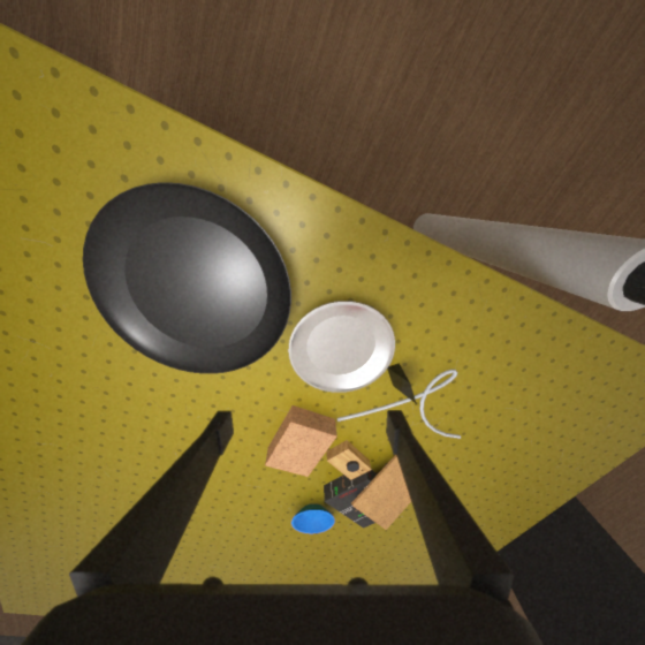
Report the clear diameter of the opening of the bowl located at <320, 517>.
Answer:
81 mm
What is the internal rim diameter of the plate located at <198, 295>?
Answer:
230 mm
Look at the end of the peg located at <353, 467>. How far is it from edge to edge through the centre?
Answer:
23 mm
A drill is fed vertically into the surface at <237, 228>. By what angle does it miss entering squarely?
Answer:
24°
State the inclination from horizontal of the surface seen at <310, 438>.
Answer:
0°
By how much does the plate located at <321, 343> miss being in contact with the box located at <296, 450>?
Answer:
58 mm
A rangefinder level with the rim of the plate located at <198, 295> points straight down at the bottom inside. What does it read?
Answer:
17 mm
